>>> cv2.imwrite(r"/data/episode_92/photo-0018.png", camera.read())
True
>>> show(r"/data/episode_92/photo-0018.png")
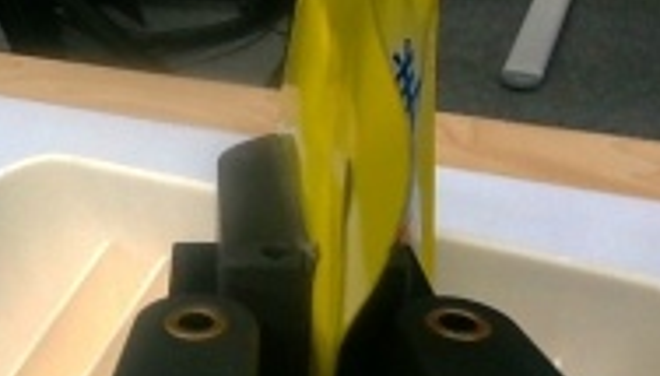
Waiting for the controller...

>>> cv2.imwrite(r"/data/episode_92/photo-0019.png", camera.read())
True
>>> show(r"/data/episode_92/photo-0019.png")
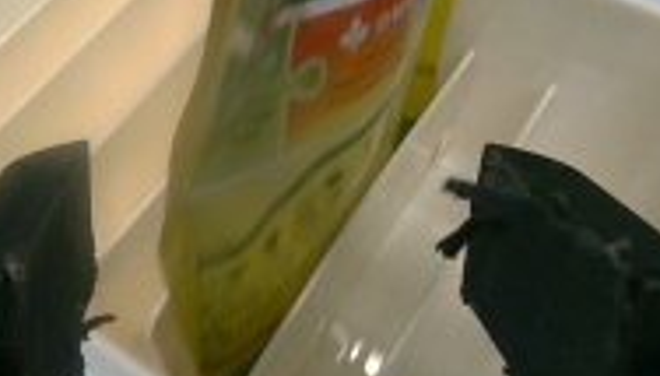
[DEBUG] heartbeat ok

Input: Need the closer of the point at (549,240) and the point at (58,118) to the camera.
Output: point at (549,240)
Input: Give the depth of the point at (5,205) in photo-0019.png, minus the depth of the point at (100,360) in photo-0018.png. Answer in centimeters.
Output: -15.9
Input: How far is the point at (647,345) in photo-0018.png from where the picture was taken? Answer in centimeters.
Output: 22.2
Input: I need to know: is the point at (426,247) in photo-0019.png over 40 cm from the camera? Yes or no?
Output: no
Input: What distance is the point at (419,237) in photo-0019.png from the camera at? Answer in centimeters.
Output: 27.2
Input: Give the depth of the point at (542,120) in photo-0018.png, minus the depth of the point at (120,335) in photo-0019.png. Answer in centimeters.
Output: 117.2
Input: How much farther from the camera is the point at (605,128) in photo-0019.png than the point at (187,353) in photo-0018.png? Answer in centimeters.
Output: 17.4
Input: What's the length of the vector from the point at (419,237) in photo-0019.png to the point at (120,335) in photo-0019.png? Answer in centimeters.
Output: 10.7
